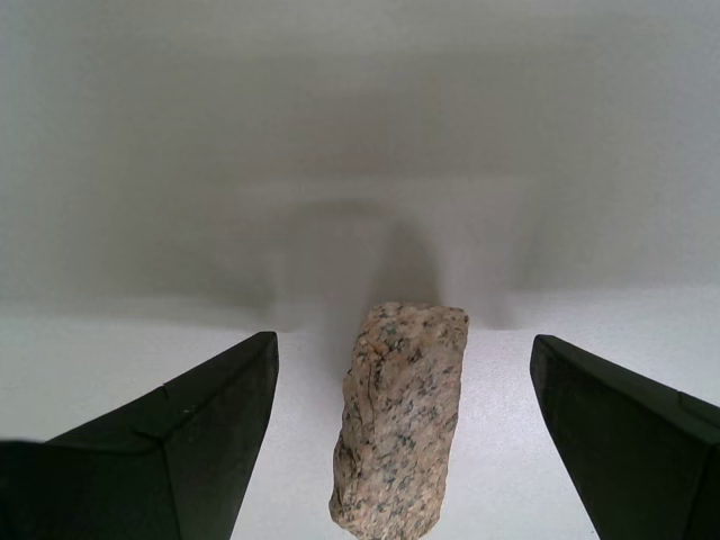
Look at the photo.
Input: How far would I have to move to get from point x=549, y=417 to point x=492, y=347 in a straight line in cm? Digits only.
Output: 3
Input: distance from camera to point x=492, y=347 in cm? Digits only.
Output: 12
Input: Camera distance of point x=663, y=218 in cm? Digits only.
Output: 11
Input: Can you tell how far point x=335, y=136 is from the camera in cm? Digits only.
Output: 11
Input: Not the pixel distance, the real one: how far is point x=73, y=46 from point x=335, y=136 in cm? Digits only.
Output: 6
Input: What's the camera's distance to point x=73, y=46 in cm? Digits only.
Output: 10
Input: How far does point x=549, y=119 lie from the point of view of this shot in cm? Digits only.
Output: 11
